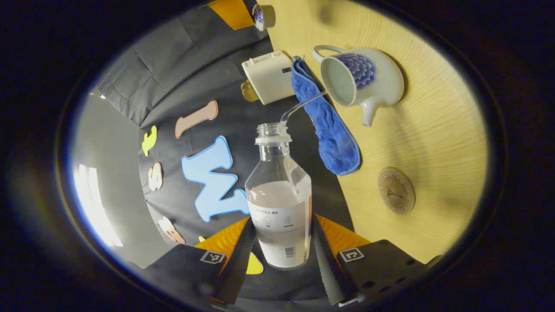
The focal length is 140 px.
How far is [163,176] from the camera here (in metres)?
0.666

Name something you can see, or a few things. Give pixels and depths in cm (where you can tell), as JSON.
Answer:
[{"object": "blue towel", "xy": [326, 125], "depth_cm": 33.5}, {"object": "white toaster", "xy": [269, 77], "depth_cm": 44.1}, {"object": "table", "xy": [438, 129]}, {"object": "round coaster", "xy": [396, 191]}, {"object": "teapot", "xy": [362, 82]}, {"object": "water bottle", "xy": [280, 203]}]

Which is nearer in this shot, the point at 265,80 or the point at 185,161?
the point at 265,80

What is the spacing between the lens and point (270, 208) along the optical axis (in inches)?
3.93

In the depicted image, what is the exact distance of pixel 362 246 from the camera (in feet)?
0.199

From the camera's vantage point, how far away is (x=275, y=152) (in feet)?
0.363

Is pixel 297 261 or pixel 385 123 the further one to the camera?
pixel 385 123

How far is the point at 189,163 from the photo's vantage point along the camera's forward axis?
2.112 feet

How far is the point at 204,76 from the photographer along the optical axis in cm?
67.1

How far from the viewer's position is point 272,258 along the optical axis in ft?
0.367

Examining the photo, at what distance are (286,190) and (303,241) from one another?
68 millimetres

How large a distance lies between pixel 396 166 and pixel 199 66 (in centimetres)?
99.2

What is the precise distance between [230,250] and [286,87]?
1.906 feet

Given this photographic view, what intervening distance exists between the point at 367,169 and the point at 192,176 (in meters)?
0.751

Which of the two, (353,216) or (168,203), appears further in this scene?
(168,203)

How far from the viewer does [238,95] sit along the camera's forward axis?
0.667 m

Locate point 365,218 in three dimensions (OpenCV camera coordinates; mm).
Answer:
(280, 222, 341)

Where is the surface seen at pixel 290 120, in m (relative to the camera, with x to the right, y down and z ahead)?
(0.055, -0.196, 0.613)
